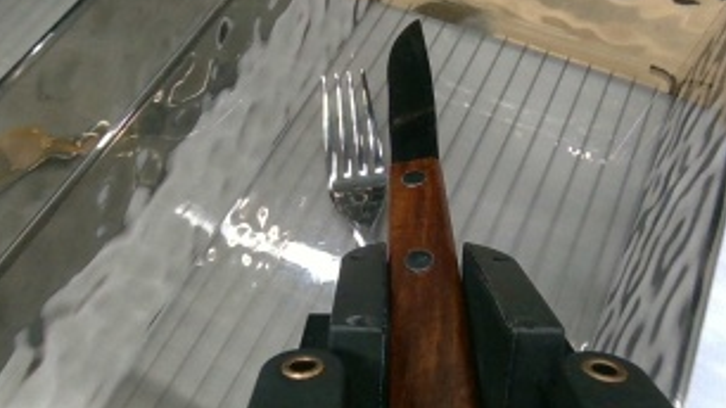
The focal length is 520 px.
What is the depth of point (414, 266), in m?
0.095
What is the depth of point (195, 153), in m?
0.227
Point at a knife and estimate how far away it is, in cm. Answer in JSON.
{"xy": [423, 283], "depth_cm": 9.2}
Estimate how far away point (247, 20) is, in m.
0.241
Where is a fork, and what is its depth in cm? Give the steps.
Position in the image: (354, 150)
Opposite edges: (325, 150), (379, 146)
Span in pixels = √((379 - 325)² + (150 - 146)²) = 54 px
Physical span ≈ 2.4 cm
Distance = focal length × physical span / span in pixels = 520 × 2.4 / 54 = 23.1 cm
